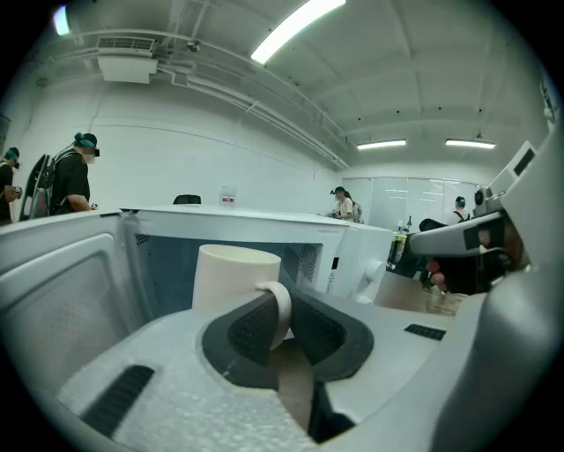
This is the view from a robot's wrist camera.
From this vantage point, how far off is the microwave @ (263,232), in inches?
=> around 6.9 in
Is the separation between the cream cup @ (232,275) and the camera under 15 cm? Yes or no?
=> yes
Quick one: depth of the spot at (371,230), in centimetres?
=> around 18.9 cm
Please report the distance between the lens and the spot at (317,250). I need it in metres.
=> around 0.221 m
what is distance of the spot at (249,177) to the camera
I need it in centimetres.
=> around 250.0 cm
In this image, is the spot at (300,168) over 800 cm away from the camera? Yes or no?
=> no
